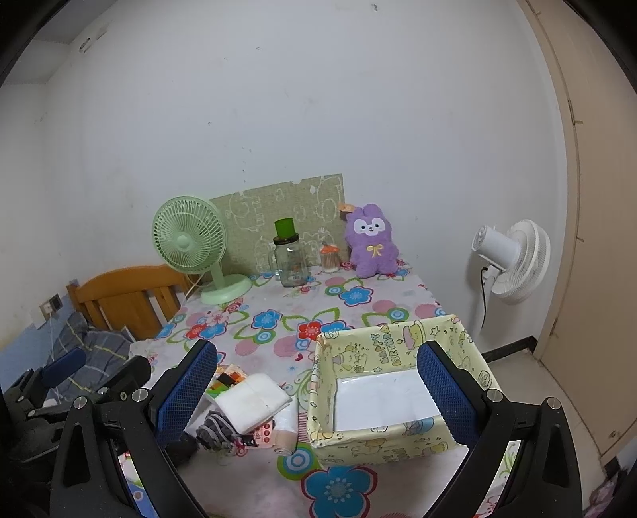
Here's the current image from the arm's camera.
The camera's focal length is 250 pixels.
Q1. For the quickest grab of the green fan, should the gripper parked at the left or right edge of the picture be used? Return JSON.
A1. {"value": "left"}

Q2. Sweeping the gripper from the image's right edge toward its left edge, which object does it meet first, the green fan or the purple plush toy? Return JSON.
A2. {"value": "the purple plush toy"}

